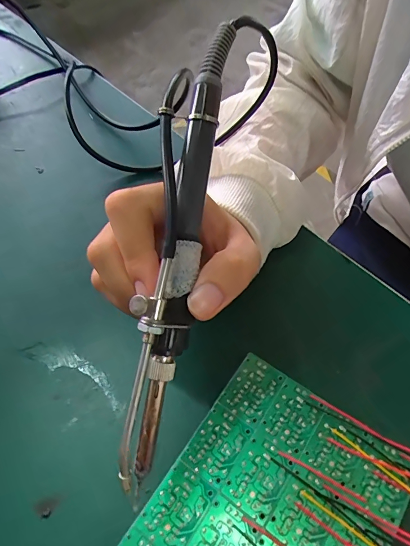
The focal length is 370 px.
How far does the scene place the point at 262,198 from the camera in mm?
243

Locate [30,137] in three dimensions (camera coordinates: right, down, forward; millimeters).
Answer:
(-162, -125, 343)

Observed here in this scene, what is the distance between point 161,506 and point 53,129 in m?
0.329

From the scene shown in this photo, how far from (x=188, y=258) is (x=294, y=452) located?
119 mm

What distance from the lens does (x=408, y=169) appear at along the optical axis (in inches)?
12.39

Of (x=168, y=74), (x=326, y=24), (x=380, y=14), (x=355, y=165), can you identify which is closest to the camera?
(x=380, y=14)

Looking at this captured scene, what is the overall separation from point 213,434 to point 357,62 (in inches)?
10.77

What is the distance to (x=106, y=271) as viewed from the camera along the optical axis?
16.3 centimetres

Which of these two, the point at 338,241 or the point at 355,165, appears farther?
the point at 338,241

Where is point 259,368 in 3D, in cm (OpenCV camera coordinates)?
(3.2, 5.5, 21.5)

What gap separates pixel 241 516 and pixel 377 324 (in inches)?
5.71

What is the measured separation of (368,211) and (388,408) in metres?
0.255

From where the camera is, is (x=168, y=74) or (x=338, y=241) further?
(x=168, y=74)

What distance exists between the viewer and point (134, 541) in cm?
17.3

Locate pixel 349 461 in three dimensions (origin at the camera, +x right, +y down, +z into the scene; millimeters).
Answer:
(74, 97, 190)

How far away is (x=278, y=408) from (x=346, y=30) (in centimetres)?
25.6

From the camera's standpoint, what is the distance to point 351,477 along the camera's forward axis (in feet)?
0.611

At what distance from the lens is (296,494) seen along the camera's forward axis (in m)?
0.183

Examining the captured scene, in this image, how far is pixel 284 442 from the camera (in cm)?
19.5

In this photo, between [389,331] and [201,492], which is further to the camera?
[389,331]

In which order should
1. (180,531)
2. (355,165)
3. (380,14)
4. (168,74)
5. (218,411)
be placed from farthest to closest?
(168,74), (355,165), (380,14), (218,411), (180,531)

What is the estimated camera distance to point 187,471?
18.9 centimetres

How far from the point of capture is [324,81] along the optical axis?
0.977 feet
